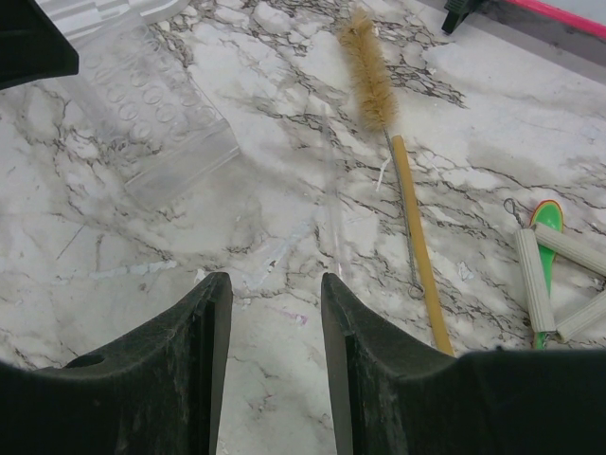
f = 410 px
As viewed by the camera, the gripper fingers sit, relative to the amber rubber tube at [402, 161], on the left.
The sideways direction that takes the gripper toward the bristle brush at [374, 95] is right.
